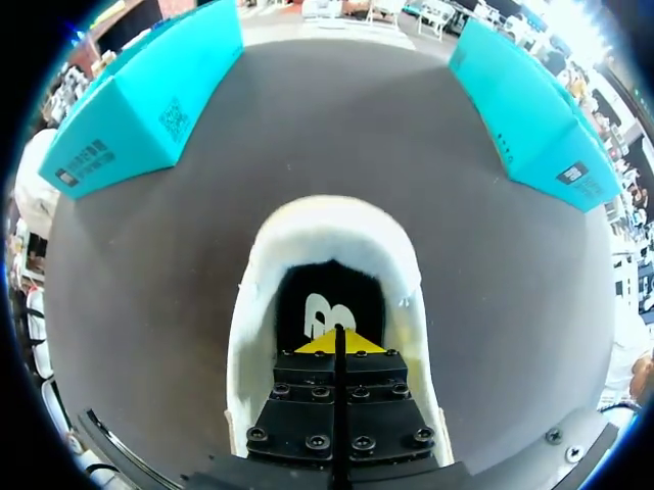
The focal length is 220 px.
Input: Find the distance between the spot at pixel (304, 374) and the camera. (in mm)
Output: Estimated at 71mm.
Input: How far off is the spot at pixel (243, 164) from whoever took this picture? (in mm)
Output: That's 182mm.
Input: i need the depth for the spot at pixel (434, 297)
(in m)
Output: Depth: 0.168m.
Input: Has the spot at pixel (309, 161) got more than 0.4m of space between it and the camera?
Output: no
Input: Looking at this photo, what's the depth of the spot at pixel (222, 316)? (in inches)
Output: It's roughly 5.9in from the lens.
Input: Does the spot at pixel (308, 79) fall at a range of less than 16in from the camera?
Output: yes
